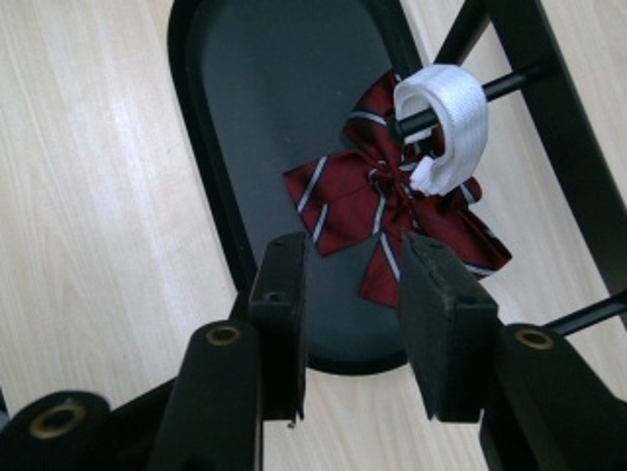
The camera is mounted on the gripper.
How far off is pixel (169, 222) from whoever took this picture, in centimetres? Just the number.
30.4

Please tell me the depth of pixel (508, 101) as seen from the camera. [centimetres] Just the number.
29.6

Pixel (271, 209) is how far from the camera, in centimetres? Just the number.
29.7

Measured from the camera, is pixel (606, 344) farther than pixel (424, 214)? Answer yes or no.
yes

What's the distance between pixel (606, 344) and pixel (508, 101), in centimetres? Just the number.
18.0

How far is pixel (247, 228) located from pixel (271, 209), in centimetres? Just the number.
2.1

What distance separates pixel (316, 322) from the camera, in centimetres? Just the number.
29.4

